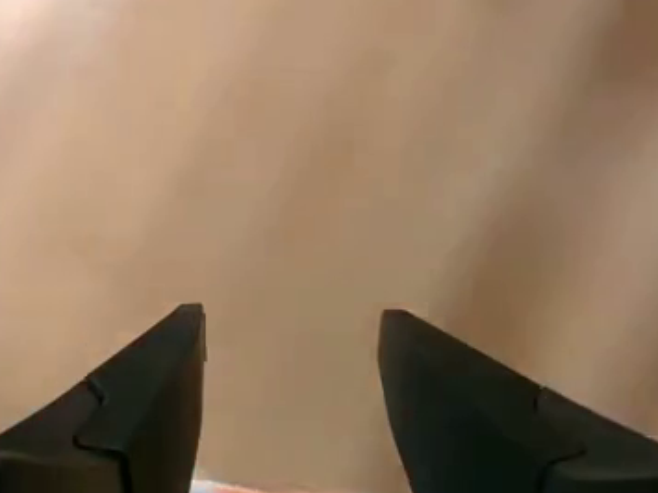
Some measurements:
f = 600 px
Input: What's the distance to point x=495, y=145 from the camera position (mm)? Roughly is fine.
Output: It's 249 millimeters away.
Input: What is the distance between the camera and point x=34, y=188 (mm)? Roughly is fine.
Output: Approximately 280 millimeters.
Input: What's the z-distance of point x=649, y=154 from the camera (mm)? Roughly is fine.
Output: Its depth is about 239 millimeters.
Input: I'm trying to tell which is farther from the camera, point x=403, y=397 or point x=306, y=332.
Output: Farther: point x=306, y=332
Input: What's the range from the camera to point x=4, y=71 (mm)? Roughly is fine.
Output: Around 294 millimeters.
